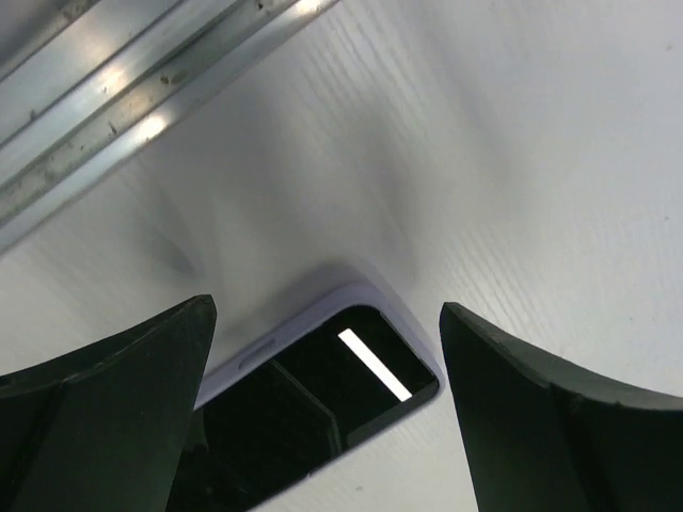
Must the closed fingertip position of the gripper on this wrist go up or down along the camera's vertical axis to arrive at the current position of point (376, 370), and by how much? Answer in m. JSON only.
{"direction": "down", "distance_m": 0.030}

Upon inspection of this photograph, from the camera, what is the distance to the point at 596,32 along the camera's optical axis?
0.138 meters

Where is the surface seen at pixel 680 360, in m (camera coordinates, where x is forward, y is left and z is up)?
(0.224, -0.185, -0.054)

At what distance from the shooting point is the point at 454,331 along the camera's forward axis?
0.131 metres

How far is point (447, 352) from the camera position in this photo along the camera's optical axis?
0.140 meters

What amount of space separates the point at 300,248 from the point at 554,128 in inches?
4.05

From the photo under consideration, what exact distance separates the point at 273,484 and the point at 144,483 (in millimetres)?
120

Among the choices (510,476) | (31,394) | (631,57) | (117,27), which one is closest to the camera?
(31,394)

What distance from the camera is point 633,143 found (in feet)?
0.522

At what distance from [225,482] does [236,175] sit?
14.9 centimetres

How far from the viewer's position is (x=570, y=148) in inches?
6.15

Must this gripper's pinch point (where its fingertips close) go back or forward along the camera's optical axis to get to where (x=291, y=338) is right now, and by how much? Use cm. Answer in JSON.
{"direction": "forward", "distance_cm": 2.0}

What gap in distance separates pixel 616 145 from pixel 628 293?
7.6cm

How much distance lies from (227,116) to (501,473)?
125 mm

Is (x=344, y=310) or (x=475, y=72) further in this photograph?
(x=344, y=310)

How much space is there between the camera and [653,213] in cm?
17.6

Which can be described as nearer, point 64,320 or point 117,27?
point 117,27

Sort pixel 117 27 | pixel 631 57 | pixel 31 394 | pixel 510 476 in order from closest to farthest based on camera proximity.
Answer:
pixel 31 394 < pixel 510 476 < pixel 117 27 < pixel 631 57

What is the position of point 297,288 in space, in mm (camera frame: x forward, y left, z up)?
(166, 17, -11)

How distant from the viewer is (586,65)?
0.467 ft

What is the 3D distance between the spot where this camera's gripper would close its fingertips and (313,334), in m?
0.023

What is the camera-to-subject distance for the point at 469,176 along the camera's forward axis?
0.155 m

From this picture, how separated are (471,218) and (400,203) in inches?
1.18

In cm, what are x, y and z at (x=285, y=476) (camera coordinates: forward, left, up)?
(20.4, 2.6, -10.5)

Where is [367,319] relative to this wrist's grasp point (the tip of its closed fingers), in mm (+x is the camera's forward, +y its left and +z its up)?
(18, -16, -6)

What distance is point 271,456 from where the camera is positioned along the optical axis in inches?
7.71

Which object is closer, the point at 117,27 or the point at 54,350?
the point at 117,27
